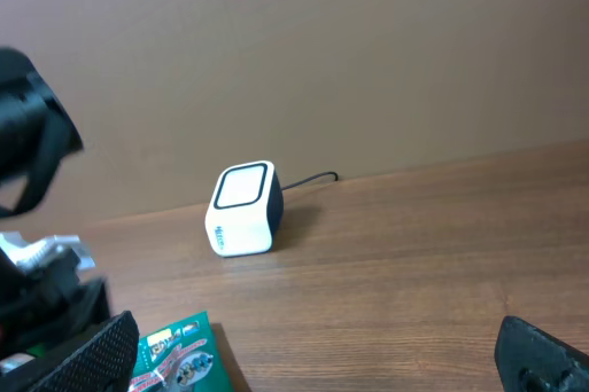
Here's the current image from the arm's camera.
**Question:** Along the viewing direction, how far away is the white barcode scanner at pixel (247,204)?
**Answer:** Looks like 491mm.

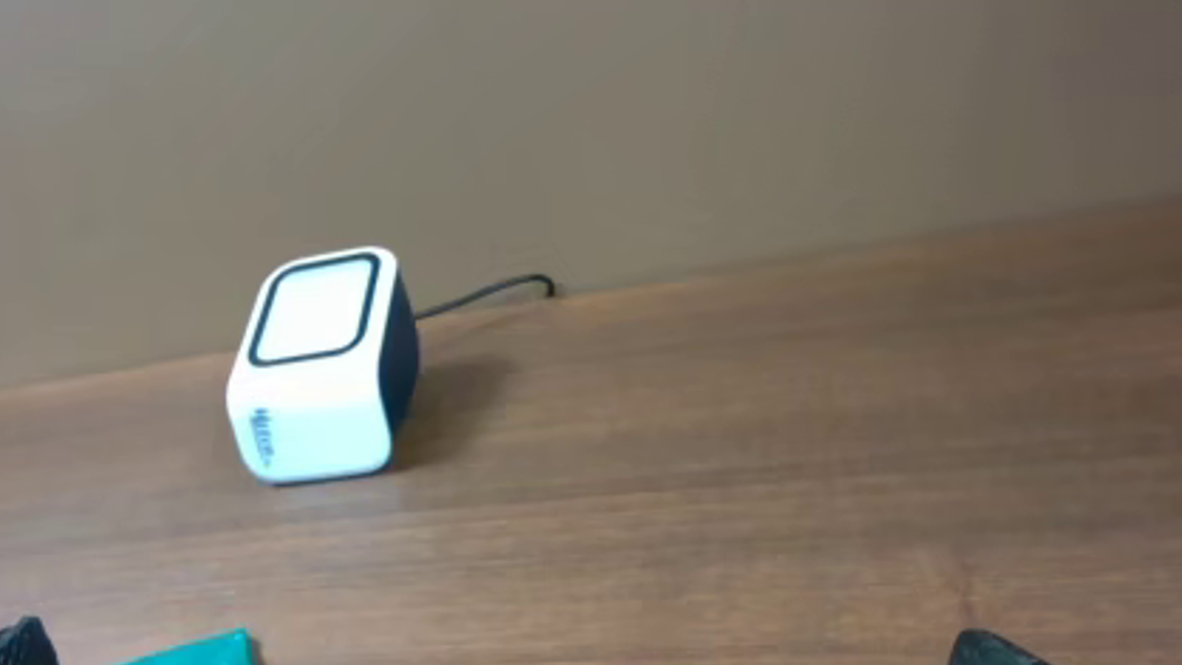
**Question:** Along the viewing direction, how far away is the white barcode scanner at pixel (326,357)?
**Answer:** Looks like 491mm.

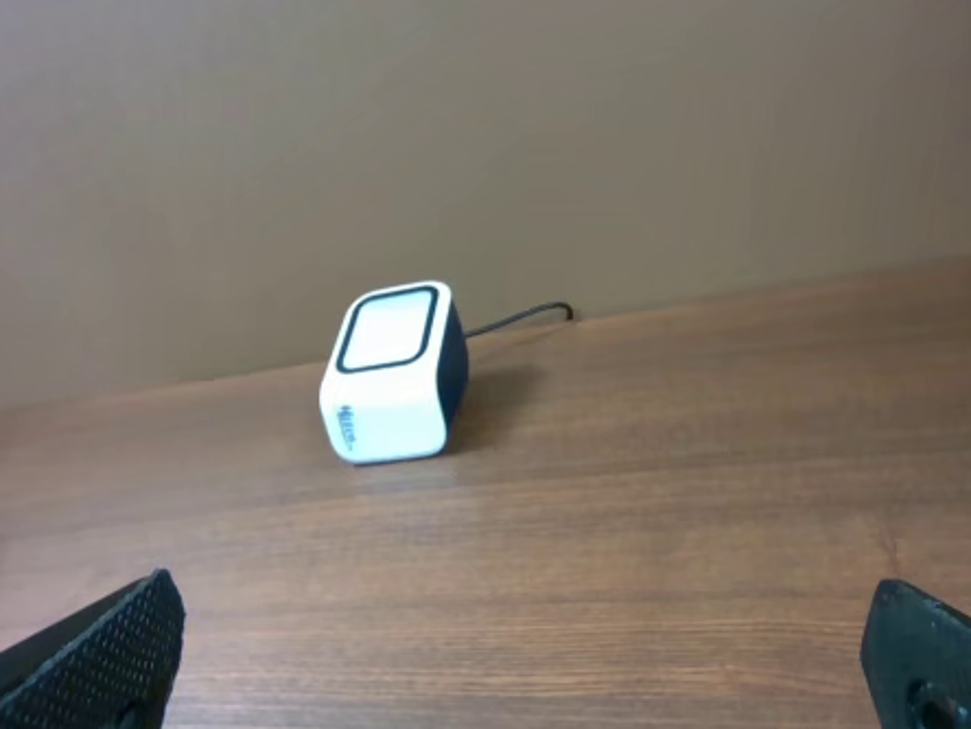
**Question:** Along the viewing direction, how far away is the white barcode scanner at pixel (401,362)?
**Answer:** Looks like 492mm.

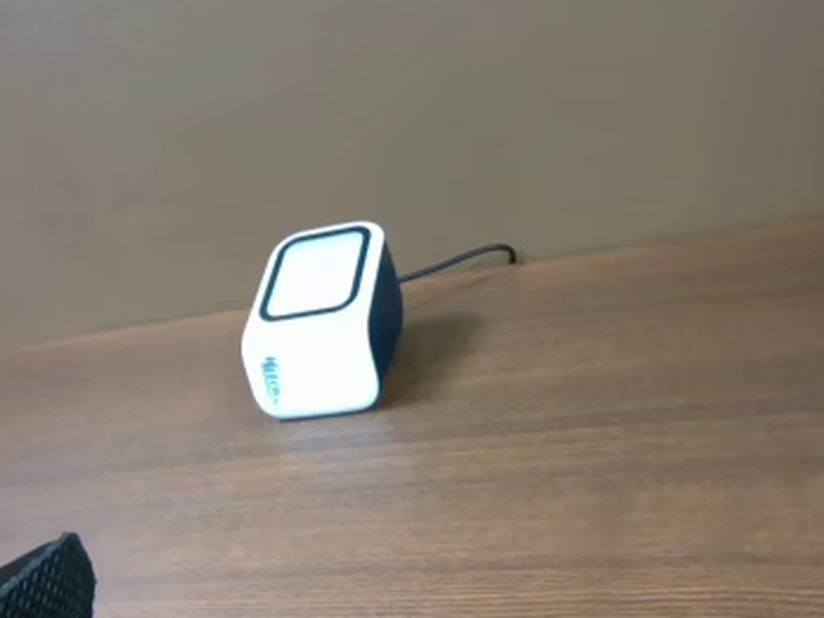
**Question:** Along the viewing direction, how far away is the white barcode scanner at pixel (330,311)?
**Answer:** Looks like 492mm.

